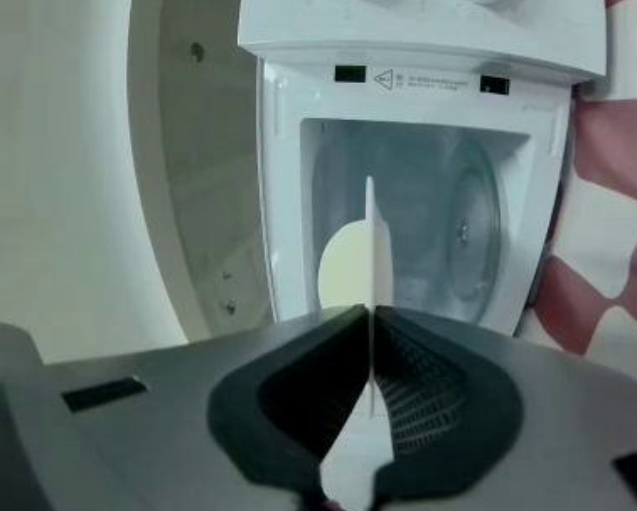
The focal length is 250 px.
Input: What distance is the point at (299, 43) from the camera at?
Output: 119 mm
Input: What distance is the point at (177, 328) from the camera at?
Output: 1719 mm
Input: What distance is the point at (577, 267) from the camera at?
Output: 139 mm
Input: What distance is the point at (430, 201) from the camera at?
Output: 414 mm
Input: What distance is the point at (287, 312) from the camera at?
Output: 260 mm
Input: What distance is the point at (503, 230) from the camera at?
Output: 188 mm
